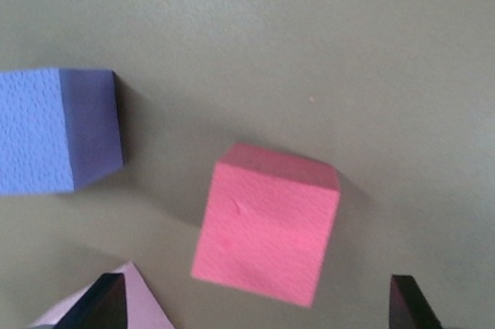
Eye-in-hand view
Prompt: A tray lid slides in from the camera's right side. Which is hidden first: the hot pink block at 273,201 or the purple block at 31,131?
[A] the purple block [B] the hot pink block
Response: [B] the hot pink block

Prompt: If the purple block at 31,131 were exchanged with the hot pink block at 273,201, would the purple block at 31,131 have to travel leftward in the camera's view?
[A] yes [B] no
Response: [B] no

